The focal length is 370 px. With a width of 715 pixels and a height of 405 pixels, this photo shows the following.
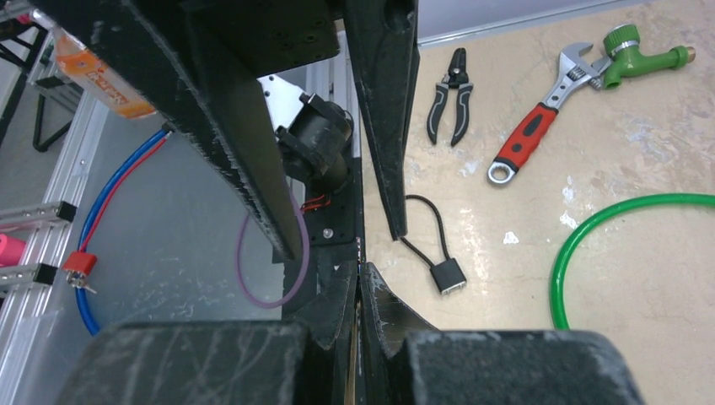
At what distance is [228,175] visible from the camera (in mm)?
118

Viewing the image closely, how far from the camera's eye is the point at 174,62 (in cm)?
9.4

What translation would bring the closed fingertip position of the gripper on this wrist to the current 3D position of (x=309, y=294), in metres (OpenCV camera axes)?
(-0.067, 0.084, 0.315)

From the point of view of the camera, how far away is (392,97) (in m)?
0.106

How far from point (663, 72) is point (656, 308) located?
0.315 m

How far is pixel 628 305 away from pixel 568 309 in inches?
2.32

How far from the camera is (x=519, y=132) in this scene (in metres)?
0.476

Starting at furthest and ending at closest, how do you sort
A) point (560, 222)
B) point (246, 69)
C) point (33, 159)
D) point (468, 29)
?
point (33, 159)
point (468, 29)
point (560, 222)
point (246, 69)

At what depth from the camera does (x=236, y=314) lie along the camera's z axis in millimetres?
476

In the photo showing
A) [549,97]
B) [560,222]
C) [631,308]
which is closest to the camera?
[631,308]

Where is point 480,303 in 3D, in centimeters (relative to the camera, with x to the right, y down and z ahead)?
(13.3, 11.0, 41.8)

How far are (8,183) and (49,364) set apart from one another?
7.154ft

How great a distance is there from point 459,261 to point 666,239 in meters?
0.224

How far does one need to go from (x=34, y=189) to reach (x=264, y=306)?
2203 millimetres

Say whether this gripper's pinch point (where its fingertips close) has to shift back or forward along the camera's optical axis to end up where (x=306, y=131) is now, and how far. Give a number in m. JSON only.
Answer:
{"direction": "forward", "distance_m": 0.247}

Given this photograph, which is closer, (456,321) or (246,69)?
(246,69)

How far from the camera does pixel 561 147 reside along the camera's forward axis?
1.545ft

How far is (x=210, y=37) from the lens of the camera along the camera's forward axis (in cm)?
11.1

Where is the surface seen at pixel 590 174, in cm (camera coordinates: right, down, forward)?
(27.9, -4.1, 44.7)

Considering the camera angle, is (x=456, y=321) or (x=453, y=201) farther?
(x=453, y=201)

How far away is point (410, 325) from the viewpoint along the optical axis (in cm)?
8.1

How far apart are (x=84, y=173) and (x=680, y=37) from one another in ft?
3.179

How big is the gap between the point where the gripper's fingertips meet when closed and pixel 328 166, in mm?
283

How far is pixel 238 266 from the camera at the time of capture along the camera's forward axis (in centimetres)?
50.4

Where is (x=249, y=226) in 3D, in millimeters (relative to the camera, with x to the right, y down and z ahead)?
(-166, 27, 527)

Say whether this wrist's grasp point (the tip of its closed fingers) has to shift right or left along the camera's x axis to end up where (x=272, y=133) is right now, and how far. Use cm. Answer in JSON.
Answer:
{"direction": "left", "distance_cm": 3.6}

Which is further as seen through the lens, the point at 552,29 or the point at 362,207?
the point at 552,29
